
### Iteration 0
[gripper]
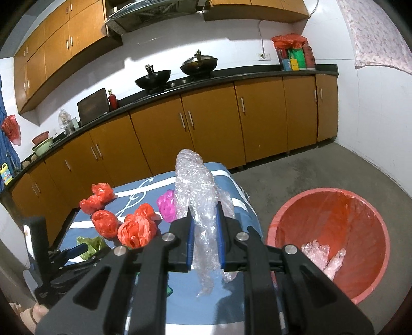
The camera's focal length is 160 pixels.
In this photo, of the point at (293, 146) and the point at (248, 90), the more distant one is the point at (293, 146).
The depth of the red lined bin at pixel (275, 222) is 263 mm.
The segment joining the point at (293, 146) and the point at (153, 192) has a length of 1274 mm.
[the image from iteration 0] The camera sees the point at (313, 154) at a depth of 1245 mm.
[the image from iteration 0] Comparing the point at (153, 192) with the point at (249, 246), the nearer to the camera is the point at (249, 246).

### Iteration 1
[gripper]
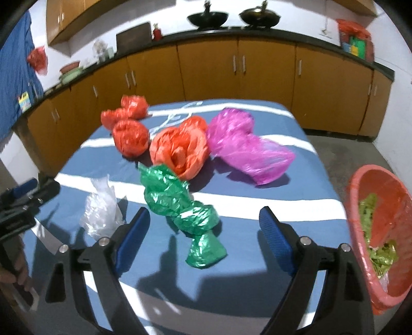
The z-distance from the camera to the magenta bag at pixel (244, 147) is 177 mm.
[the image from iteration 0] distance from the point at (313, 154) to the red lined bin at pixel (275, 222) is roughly 1351 mm

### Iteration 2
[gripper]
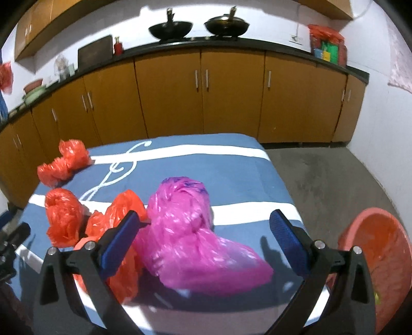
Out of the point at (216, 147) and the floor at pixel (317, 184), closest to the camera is the point at (216, 147).
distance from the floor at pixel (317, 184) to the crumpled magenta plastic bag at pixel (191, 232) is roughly 1061 mm
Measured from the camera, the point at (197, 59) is 718 mm away.

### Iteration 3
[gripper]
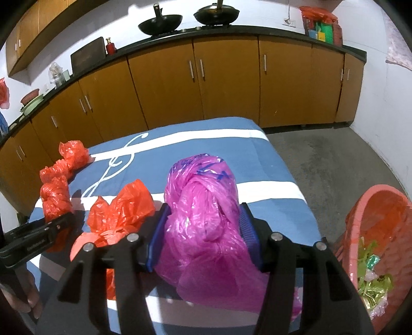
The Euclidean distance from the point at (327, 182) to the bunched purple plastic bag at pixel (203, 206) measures 977 mm.
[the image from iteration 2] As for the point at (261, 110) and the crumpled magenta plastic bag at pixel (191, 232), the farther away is the point at (261, 110).
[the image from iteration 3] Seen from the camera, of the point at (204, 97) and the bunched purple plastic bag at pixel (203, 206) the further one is the point at (204, 97).
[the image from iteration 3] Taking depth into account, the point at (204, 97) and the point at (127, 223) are 901 mm apart.
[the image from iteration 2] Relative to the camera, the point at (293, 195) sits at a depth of 819 mm.
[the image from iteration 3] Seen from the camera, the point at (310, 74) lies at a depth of 772 mm.
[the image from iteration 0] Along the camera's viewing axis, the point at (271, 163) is 1312 mm out.
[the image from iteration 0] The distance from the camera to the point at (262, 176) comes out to 1198 mm.
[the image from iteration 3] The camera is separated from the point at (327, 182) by 736 mm.
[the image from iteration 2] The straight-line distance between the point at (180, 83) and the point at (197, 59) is 174 mm.
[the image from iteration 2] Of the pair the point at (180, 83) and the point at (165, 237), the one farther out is the point at (180, 83).
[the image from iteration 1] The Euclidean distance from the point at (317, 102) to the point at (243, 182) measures 1131 mm.
